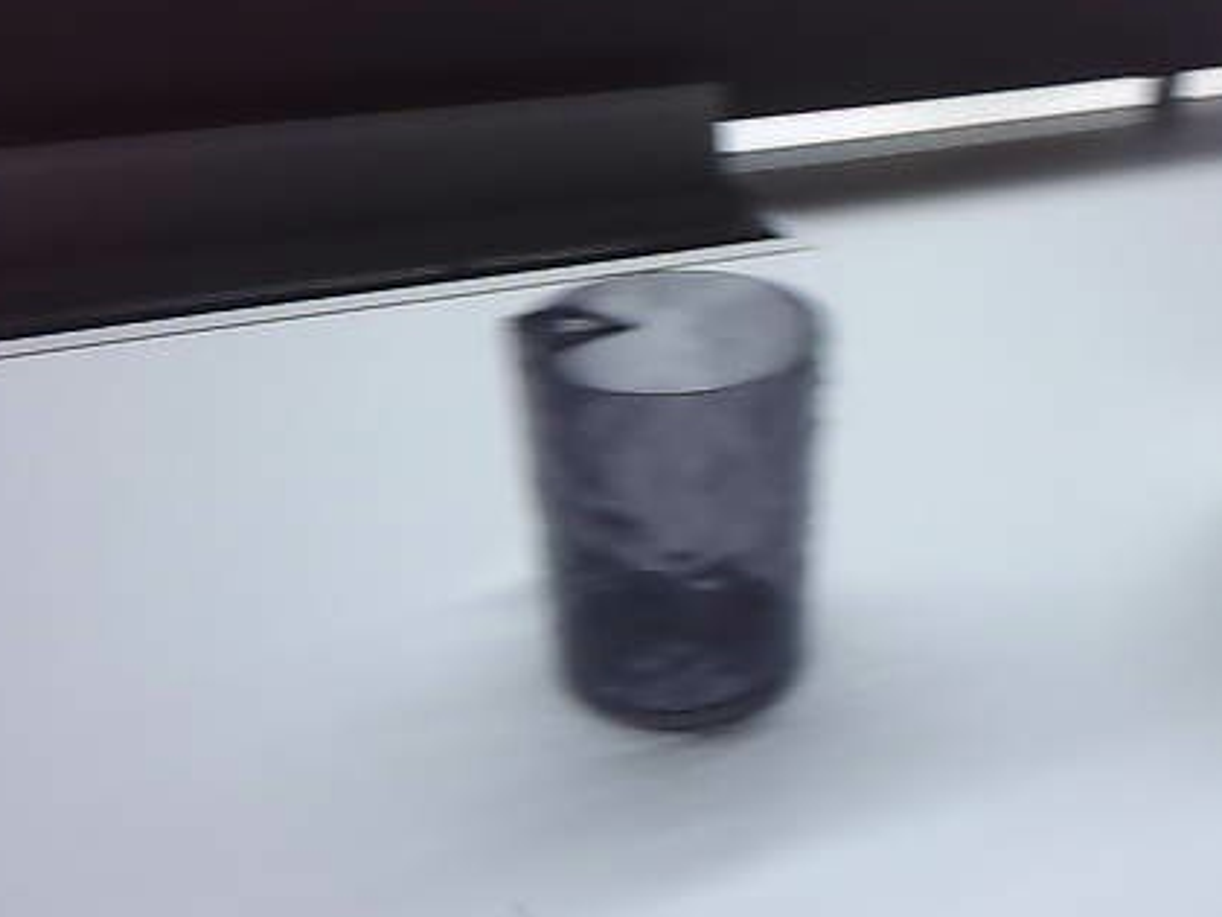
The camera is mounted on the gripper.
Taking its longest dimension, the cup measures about 0.123 m.
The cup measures 0.067 m across.
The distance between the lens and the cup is 0.307 m.
